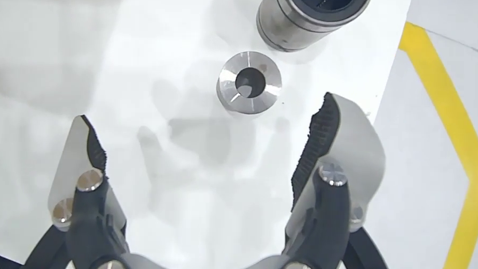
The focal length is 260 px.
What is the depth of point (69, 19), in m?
0.202
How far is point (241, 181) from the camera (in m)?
0.202
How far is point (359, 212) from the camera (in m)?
0.079
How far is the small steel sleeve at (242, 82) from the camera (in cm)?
15.6
